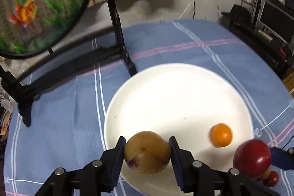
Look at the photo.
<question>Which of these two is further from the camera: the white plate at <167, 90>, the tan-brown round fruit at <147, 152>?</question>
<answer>Farther: the white plate</answer>
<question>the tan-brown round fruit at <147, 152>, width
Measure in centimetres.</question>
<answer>I'd say 3.9 centimetres.</answer>
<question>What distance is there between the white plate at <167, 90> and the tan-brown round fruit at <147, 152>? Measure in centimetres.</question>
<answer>17.8 centimetres</answer>
